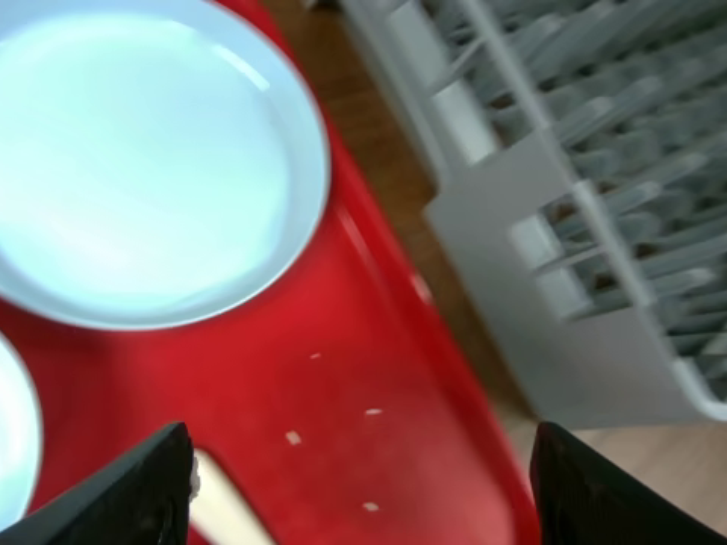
Tell me the distance from the viewpoint to the point at (182, 126). (Unit: inches) Format: JSON
=> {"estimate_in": 10.4}
Let me know the depth of the point at (115, 103). (Unit: inches) Format: JSON
=> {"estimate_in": 10.0}
Along the viewing direction, how far away is the point at (365, 411), in inches? Format: JSON
=> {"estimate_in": 10.3}
Depth to the point at (520, 407), please. (Unit: inches) Format: JSON
=> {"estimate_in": 11.9}
What is the distance between the camera and the point at (211, 164), in inches? Format: JSON
=> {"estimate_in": 10.4}
Quick one: depth of the point at (367, 292), in inches? Format: JSON
=> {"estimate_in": 11.1}
Give me the depth of the point at (290, 65). (Unit: inches) Format: JSON
=> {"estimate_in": 10.9}
